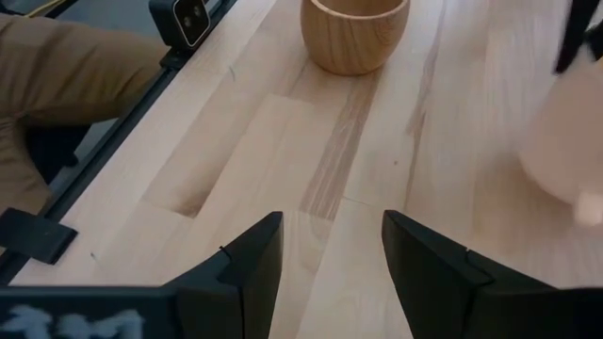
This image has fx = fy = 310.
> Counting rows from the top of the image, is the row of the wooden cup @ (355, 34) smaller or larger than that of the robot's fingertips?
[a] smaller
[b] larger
a
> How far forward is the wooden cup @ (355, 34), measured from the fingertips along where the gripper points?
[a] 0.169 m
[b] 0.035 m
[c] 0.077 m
a
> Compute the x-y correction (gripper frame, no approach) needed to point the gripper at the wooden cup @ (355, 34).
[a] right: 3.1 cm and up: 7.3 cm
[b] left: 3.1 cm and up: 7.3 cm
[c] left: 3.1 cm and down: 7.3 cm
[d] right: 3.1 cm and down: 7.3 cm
a
